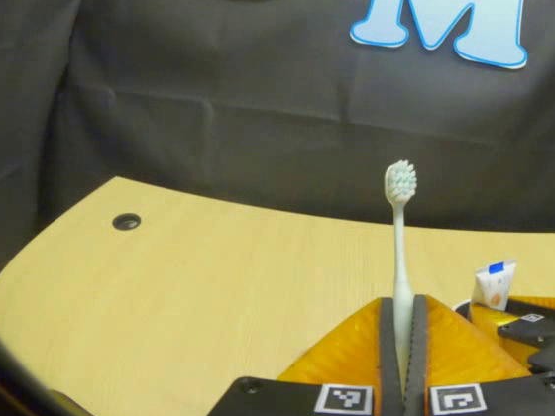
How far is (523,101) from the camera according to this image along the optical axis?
1.659 ft

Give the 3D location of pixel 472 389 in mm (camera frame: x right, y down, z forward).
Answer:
(43, 59, 60)

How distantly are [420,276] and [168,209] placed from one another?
1.694 ft

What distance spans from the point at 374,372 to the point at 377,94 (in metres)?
0.639

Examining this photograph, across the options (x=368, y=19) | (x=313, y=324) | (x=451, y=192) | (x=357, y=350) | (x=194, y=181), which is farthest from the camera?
(x=194, y=181)

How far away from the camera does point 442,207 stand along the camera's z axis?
2.258ft

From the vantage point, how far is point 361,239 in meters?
0.606

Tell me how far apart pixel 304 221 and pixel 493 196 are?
0.463 m

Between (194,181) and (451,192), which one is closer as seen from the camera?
(451,192)

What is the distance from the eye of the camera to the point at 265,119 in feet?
2.304

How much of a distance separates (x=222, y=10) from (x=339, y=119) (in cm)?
41.6

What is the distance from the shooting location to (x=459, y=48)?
49.7 centimetres

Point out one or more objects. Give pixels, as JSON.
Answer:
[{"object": "toothbrush", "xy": [398, 229]}]

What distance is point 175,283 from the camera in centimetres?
45.5

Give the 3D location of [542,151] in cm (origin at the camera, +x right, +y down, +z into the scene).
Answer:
(61.8, -13.8, 54.5)

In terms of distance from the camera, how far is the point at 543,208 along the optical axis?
61.6cm

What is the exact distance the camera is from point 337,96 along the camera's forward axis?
2.073ft
